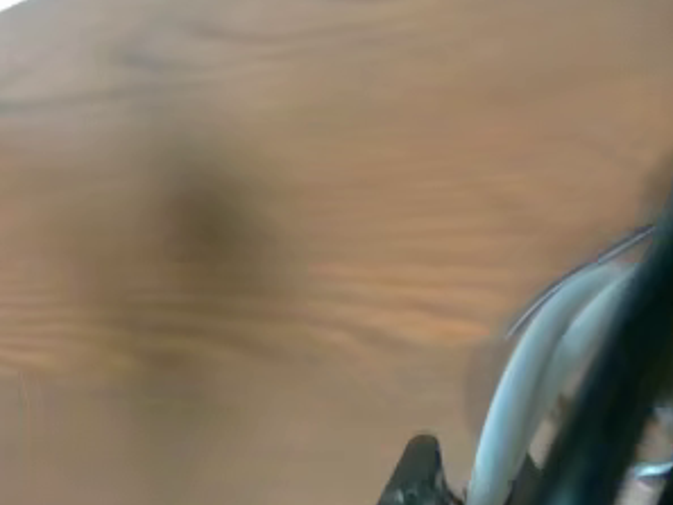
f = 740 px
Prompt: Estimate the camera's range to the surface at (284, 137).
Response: roughly 18.6 in

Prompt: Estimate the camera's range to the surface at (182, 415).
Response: roughly 18.9 in

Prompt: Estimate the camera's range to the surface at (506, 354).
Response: roughly 13.9 in

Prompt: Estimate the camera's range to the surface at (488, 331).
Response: roughly 14.3 in

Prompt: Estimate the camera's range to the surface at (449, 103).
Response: roughly 15.8 in

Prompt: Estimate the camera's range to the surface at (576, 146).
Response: roughly 13.8 in

